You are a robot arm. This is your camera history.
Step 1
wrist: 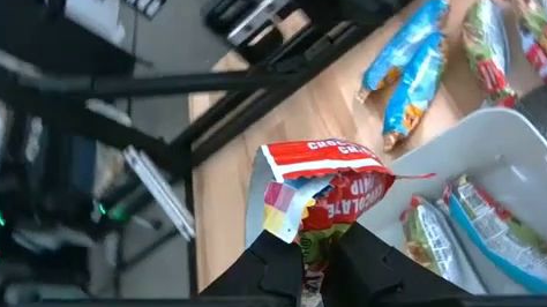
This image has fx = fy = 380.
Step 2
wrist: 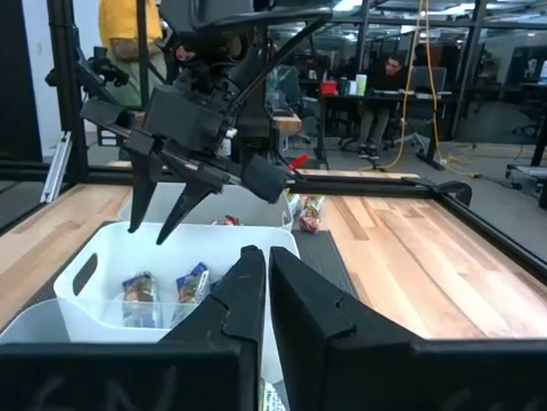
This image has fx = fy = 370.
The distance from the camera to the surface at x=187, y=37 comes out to 256 millimetres.
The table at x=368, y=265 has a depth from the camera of 499 millimetres.
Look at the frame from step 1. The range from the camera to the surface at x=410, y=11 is 419 millimetres.
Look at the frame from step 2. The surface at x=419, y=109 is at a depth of 4419 millimetres.
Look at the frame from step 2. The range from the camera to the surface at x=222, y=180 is 308 millimetres.
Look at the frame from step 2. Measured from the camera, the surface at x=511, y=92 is 4493 millimetres away.
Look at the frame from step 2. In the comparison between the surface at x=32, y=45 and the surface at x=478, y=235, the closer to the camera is the surface at x=478, y=235.
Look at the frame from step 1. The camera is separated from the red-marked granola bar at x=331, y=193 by 84 millimetres.
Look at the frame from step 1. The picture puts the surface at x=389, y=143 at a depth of 355 millimetres.
